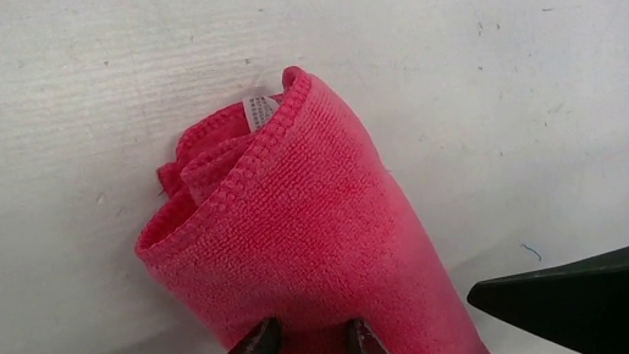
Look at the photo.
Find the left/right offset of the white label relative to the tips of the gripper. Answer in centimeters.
left by 1.9 centimetres
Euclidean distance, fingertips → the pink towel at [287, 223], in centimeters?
3.6 centimetres
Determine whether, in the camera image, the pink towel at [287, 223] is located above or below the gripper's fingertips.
above
